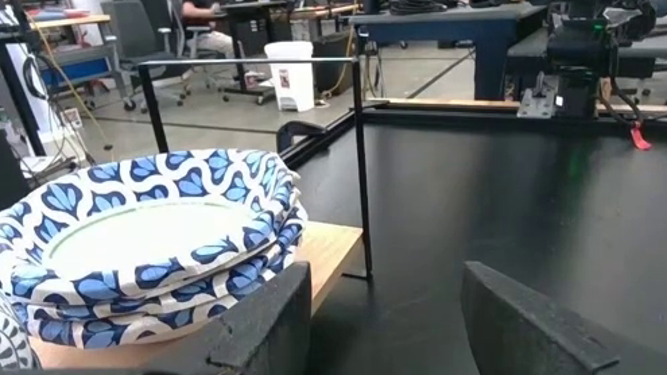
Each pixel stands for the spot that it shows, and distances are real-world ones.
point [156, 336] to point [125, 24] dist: 4.721 m
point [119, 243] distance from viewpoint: 0.298 m
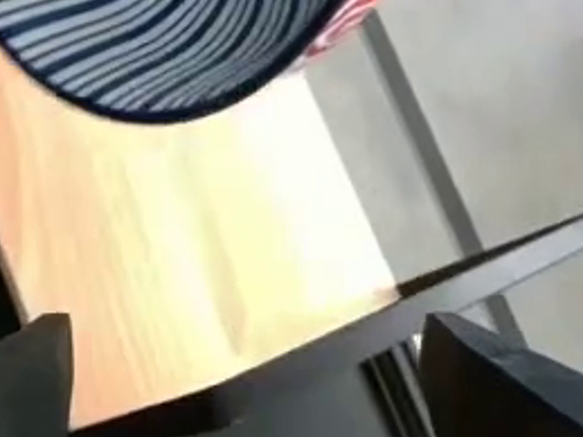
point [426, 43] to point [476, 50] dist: 0.188 m
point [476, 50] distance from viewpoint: 2.115 m
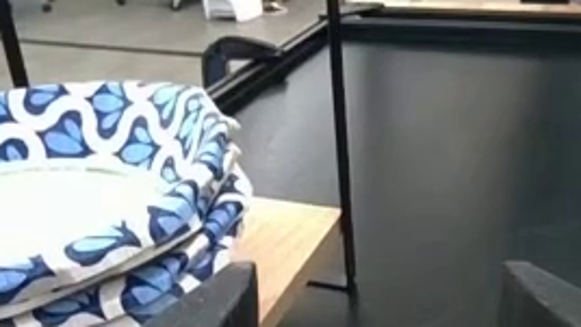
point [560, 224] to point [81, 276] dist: 0.297 m
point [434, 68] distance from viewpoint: 0.688 m
